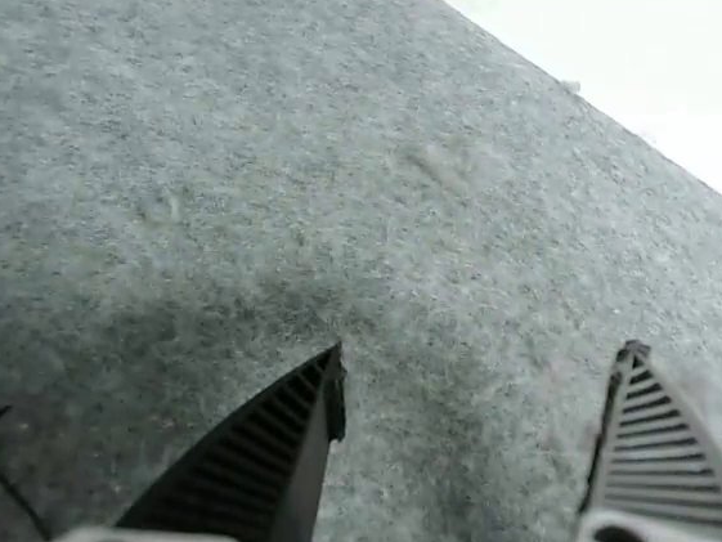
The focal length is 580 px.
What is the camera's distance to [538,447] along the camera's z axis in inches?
8.54

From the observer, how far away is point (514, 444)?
8.39 inches

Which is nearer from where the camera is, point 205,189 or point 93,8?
point 205,189

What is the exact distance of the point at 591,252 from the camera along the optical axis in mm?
303

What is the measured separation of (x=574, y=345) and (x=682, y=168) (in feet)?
0.735

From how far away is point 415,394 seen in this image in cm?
21.0

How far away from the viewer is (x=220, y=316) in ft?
0.652

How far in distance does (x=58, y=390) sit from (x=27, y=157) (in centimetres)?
9.0

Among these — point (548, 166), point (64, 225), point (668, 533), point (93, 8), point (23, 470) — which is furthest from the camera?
point (548, 166)

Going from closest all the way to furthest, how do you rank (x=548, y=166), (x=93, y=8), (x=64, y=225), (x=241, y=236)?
(x=64, y=225) → (x=241, y=236) → (x=93, y=8) → (x=548, y=166)

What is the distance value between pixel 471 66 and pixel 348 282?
208mm

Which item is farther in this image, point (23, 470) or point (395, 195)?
point (395, 195)

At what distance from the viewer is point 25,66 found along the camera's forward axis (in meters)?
0.232

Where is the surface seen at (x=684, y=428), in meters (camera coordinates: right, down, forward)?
(0.052, 0.025, 0.092)

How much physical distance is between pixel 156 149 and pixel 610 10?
300 mm

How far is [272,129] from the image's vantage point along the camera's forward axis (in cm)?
26.5

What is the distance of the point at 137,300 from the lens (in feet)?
0.627

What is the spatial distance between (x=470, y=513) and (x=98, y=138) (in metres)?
0.191

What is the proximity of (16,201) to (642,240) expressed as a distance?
307 millimetres

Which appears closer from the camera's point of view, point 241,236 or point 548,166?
point 241,236

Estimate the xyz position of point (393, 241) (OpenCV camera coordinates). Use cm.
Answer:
(1.4, -1.3, 25.1)

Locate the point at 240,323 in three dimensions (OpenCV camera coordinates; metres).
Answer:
(-0.041, 0.018, 0.200)

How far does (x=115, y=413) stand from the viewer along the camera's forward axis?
0.168 meters
